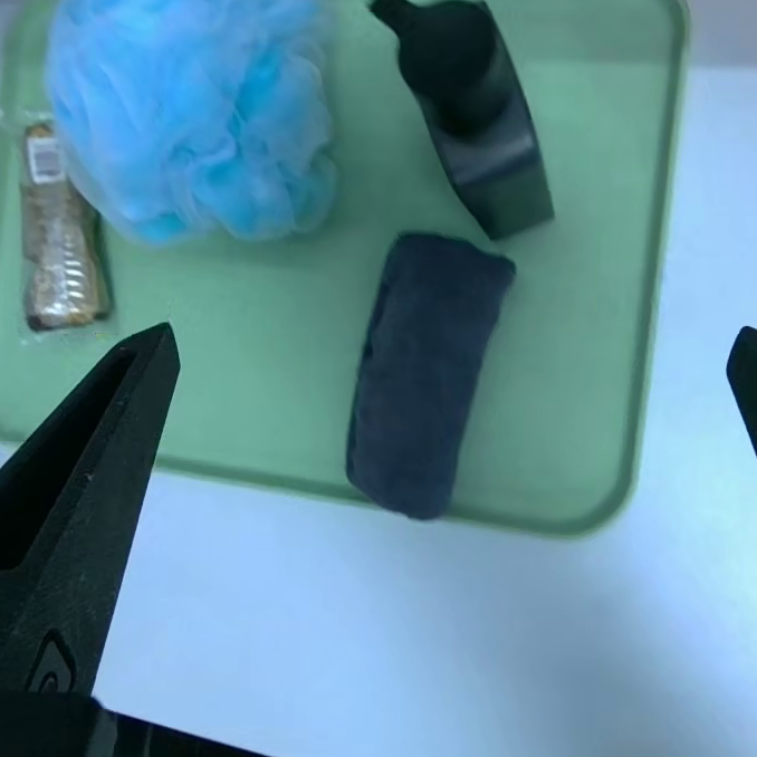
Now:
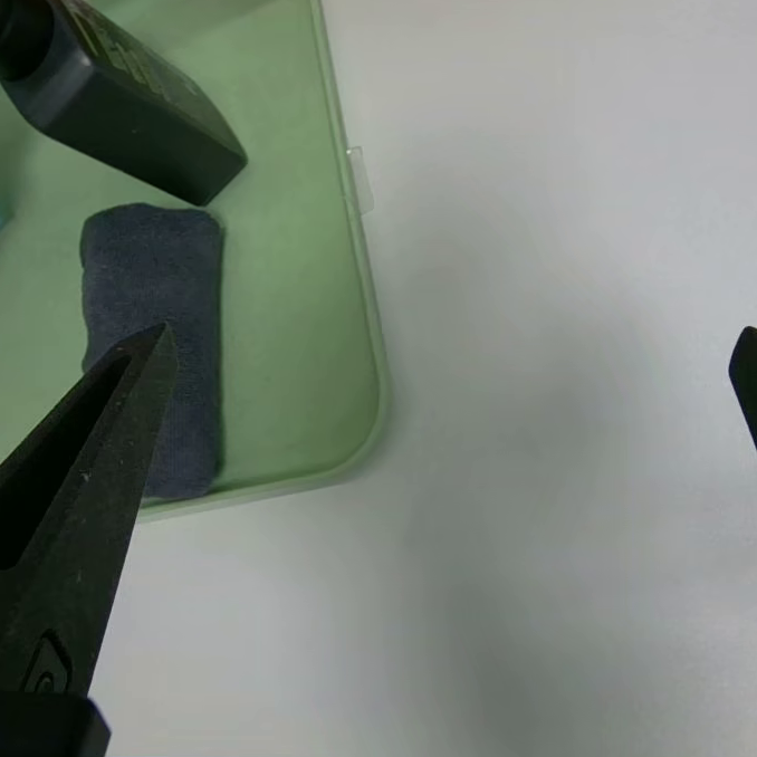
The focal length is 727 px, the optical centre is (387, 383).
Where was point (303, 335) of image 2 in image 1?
[561, 399]
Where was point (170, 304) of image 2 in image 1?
[470, 348]
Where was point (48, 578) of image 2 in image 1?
on the gripper
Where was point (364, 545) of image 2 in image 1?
[563, 599]
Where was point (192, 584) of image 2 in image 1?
[383, 575]
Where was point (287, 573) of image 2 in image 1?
[481, 597]
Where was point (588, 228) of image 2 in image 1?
out of view
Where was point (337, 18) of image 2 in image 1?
[688, 107]
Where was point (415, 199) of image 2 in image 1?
[711, 319]
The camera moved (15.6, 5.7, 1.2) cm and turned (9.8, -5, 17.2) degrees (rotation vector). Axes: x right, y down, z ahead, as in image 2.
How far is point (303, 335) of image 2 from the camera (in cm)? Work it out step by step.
In image 1: (561, 399)
Lens distortion: small
With the camera's turn undone = (561, 399) rotated by (-9.8, 5, -17.2) degrees = (647, 461)
Shift in x = 647 - 303 = 344 px
Pixels from centre = 647 - 387 = 260 px
Depth = (focal length · move right - pixels from centre · move ahead) / shift = (727 · 15.6 - 260 · 1.2) / 344 = (11341.2 - 312) / 344 = 11029.2 / 344 = 32.1 cm
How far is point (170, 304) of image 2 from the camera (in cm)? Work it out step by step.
In image 1: (470, 348)
Lens distortion: small
With the camera's turn undone = (470, 348) rotated by (-9.8, 5, -17.2) degrees = (539, 438)
Shift in x = 539 - 170 = 369 px
Pixels from centre = 539 - 387 = 152 px
Depth = (focal length · move right - pixels from centre · move ahead) / shift = (727 · 15.6 - 152 · 1.2) / 369 = (11341.2 - 182.4) / 369 = 11158.8 / 369 = 30.2 cm
